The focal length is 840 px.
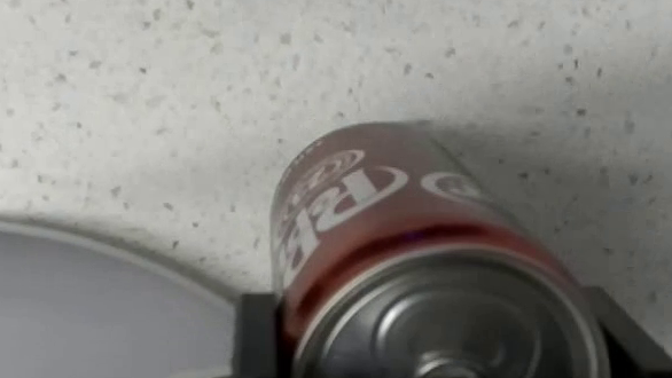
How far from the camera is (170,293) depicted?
0.244 metres

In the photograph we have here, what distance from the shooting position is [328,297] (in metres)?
0.139

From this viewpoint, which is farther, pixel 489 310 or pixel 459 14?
pixel 459 14

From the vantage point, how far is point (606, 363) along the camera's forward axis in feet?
0.465

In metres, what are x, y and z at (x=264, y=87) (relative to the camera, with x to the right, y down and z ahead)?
(-0.020, -0.028, 0.237)

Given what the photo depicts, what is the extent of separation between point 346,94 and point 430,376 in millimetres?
116

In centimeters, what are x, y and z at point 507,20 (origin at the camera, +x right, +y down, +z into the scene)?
(4.6, -4.6, 23.8)

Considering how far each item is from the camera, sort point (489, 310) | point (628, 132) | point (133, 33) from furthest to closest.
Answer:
point (628, 132) > point (133, 33) > point (489, 310)

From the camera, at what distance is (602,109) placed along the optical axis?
24.9cm

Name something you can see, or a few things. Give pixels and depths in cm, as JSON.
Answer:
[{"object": "can", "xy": [353, 199], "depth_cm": 16.5}]

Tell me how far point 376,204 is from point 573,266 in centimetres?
12.5

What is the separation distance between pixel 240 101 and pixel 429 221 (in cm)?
10.6

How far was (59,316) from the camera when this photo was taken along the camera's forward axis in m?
0.246

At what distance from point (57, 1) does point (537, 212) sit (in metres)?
0.150

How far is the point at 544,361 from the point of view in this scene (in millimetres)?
142

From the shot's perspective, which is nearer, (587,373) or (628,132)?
(587,373)

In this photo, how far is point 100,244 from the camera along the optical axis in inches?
8.98

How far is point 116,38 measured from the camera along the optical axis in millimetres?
228
